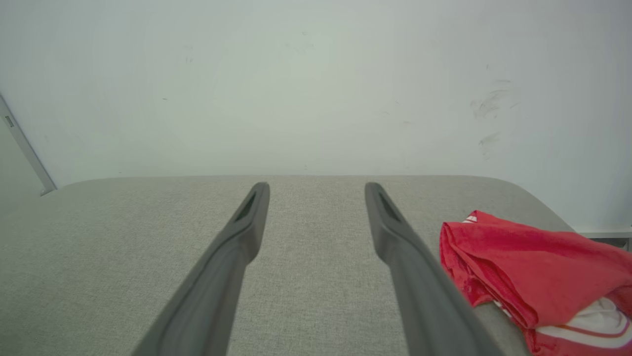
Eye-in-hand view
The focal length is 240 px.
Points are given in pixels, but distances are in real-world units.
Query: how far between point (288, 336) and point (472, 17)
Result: 65.5 cm
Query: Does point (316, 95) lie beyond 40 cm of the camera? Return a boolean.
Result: True
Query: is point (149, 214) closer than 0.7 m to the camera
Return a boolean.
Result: True
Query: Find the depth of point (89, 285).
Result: 28.7 cm
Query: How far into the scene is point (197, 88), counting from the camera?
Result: 63.0 cm
